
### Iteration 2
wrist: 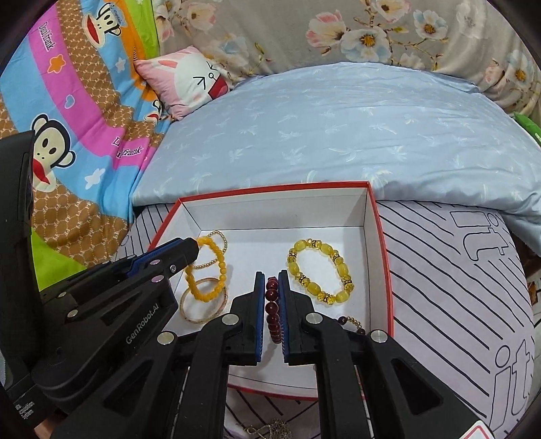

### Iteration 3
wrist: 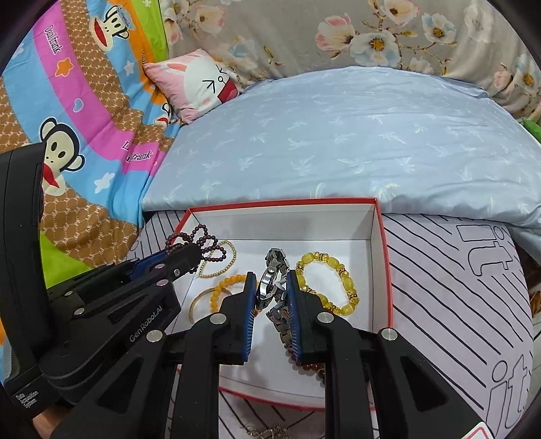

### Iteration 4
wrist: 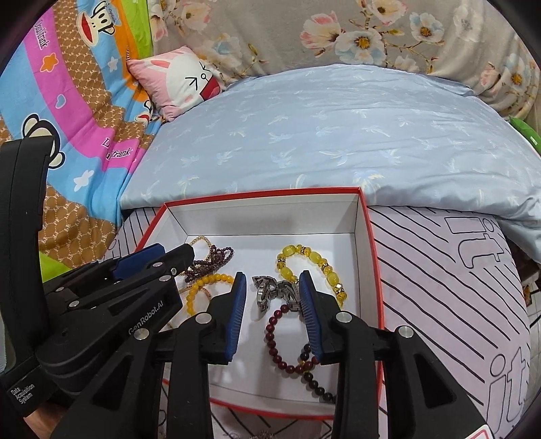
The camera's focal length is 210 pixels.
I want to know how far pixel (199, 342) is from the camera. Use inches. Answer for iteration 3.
Pixel (199, 342) lies at roughly 2.5 inches from the camera.
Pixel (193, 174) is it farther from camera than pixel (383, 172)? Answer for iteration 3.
yes
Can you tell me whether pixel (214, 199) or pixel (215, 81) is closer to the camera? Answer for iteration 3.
Looking at pixel (214, 199) and pixel (215, 81), the camera sits closer to pixel (214, 199).
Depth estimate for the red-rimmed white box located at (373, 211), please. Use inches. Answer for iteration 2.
The red-rimmed white box located at (373, 211) is at a depth of 6.7 inches.
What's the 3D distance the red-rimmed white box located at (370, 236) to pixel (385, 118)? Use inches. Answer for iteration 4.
The estimated distance from pixel (385, 118) to the red-rimmed white box located at (370, 236) is 13.1 inches.
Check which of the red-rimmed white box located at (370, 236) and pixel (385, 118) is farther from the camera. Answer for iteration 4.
Measured from the camera, the farther of the red-rimmed white box located at (370, 236) and pixel (385, 118) is pixel (385, 118).
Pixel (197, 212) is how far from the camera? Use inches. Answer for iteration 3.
Pixel (197, 212) is at a depth of 10.3 inches.
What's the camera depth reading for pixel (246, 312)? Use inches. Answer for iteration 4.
Looking through the camera, pixel (246, 312) is about 7.5 inches away.
